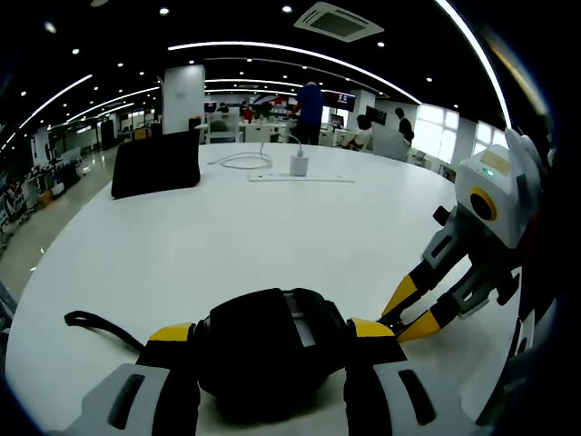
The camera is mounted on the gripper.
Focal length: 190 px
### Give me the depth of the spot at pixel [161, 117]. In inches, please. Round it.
159in

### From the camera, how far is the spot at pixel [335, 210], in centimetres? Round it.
35cm

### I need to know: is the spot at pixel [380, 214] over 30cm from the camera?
yes

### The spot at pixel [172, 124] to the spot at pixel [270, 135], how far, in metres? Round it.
3.14m

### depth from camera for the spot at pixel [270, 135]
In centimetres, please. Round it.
315cm

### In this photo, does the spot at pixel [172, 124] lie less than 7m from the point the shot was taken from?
yes

